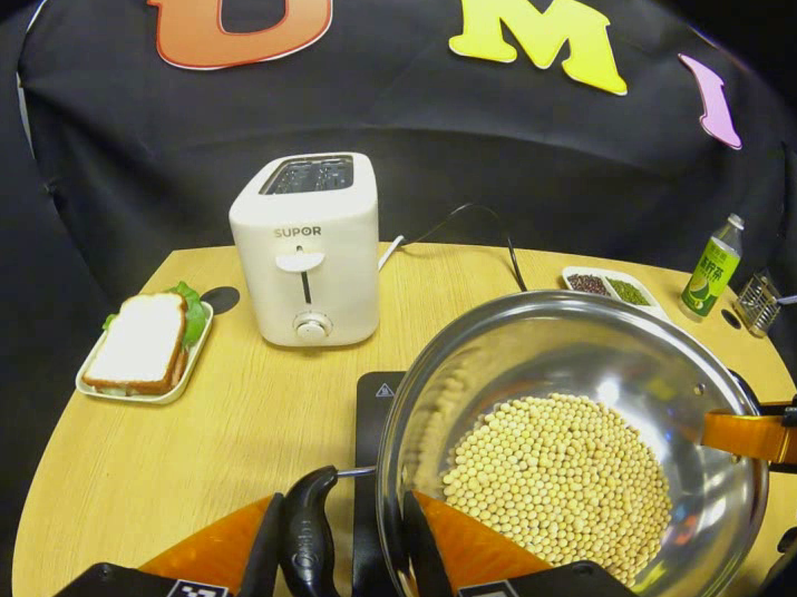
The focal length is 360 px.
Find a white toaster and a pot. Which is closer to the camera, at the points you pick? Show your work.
White toaster: pixel (304, 205), depth ~ 23.3 cm
Pot: pixel (547, 342), depth ~ 20.6 cm
Comparison: 20.6 < 23.3
Answer: pot
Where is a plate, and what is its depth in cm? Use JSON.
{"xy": [86, 389], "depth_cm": 26.8}
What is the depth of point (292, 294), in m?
0.277
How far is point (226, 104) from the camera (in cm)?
36.1
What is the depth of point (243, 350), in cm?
33.4
